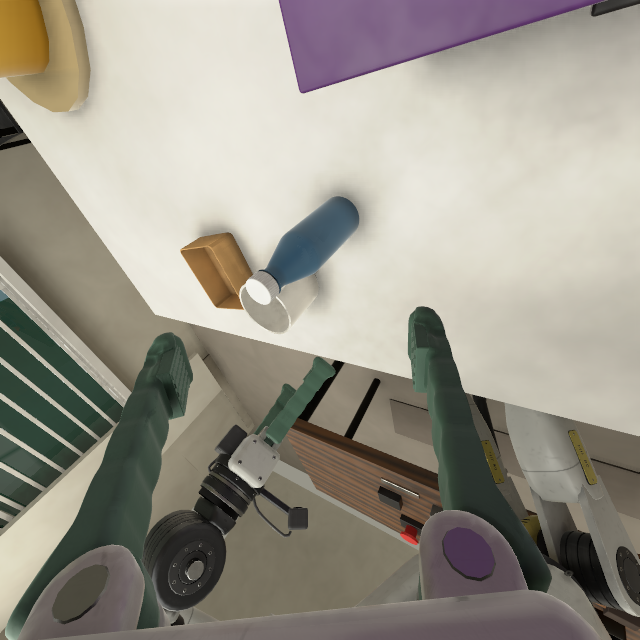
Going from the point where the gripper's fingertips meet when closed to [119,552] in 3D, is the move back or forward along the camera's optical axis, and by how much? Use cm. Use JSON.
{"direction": "back", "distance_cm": 11.0}

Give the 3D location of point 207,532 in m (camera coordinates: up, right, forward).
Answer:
(-0.221, -0.117, 0.316)

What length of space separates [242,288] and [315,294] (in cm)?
13.2

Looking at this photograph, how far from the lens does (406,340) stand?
541mm

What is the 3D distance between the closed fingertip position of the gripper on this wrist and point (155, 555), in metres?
0.285

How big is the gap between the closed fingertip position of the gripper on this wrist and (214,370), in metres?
3.307

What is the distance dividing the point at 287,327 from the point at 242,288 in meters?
0.103

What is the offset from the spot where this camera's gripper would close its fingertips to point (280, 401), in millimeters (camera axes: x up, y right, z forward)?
(-123, -54, 331)

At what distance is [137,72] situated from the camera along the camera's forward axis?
0.469m

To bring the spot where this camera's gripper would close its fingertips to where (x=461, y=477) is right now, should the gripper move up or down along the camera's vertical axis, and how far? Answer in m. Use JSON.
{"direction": "down", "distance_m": 0.026}

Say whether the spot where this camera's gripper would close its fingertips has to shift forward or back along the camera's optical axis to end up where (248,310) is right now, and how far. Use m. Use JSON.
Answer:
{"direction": "forward", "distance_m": 0.386}

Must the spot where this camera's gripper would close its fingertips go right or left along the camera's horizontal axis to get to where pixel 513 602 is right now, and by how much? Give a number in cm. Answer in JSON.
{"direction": "right", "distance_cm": 4.1}

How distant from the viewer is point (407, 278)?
0.458 metres

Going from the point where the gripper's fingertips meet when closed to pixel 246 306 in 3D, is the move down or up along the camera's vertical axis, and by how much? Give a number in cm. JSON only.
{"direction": "up", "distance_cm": 3.9}

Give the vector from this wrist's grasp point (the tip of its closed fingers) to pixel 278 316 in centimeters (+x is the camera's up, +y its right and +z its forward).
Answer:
(2.1, -6.8, 41.0)

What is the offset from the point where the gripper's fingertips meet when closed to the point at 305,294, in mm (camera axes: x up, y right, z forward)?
(58, -13, 353)

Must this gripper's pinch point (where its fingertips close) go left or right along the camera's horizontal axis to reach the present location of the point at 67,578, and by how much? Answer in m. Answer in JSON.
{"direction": "left", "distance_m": 0.039}

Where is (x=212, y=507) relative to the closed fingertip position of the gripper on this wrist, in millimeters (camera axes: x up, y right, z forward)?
(-194, -106, 159)

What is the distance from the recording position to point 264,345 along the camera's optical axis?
7.980 ft

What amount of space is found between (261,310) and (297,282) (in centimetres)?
10.7
